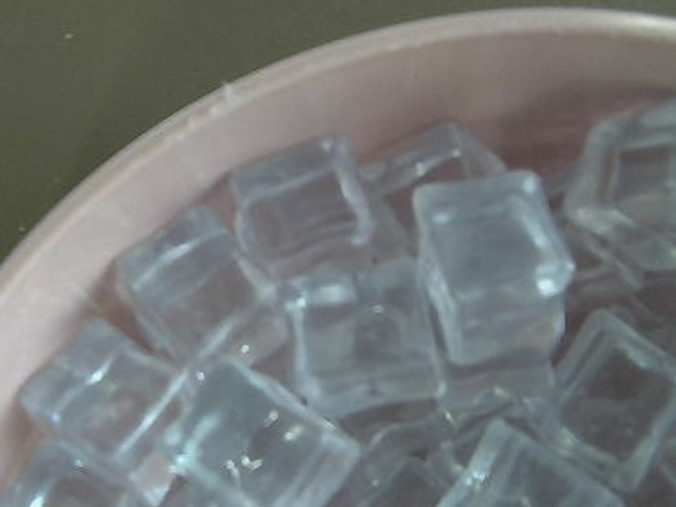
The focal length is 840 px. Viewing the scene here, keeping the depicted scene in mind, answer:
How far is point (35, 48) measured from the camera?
226mm

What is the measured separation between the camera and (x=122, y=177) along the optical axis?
0.399 feet

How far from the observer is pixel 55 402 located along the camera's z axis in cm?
14.3

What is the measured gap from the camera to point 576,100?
0.142m

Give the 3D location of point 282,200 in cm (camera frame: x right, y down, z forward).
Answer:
(-1.0, -0.9, 14.6)

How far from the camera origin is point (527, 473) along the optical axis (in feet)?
0.504

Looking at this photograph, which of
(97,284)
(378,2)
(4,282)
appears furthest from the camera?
(378,2)

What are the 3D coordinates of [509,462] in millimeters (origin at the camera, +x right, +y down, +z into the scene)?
(31, 37, 154)

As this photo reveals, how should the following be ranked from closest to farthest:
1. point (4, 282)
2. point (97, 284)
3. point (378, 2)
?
point (4, 282) < point (97, 284) < point (378, 2)

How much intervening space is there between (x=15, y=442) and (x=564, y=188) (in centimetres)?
10.7

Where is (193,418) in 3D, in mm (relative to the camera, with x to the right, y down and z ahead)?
(-25, 28, 144)

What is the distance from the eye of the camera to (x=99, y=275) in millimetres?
140

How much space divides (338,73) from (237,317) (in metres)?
0.048

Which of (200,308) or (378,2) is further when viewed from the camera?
(378,2)

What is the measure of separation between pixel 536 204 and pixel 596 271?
0.020 meters

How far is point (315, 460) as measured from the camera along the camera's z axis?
5.77 inches

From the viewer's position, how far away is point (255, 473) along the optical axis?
14.6 centimetres

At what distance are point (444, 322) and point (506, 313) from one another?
0.010 m

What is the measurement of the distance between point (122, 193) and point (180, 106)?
0.105 meters

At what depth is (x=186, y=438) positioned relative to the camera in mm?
144

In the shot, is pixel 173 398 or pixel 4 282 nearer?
pixel 4 282

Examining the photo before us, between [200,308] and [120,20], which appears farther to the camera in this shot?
[120,20]
